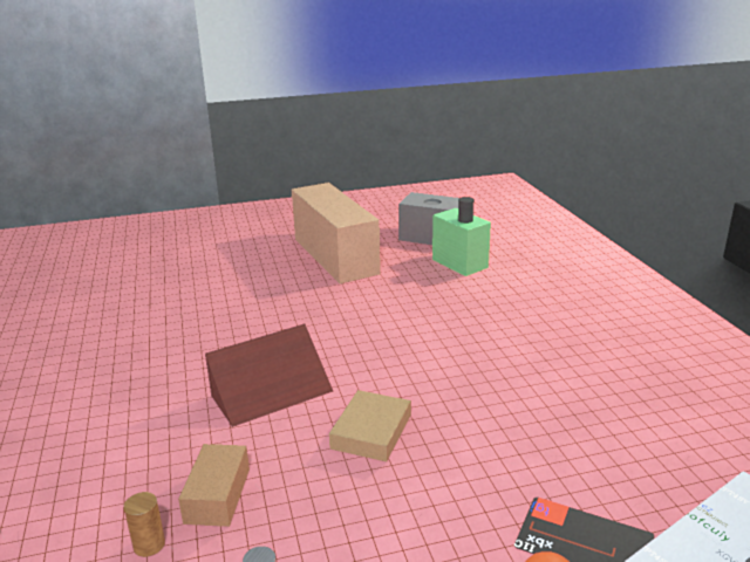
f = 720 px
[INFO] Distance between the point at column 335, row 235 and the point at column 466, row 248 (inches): 6.2 in
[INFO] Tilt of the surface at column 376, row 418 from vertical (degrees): 90°
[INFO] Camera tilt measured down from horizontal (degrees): 27°
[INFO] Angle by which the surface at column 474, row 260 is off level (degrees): 90°
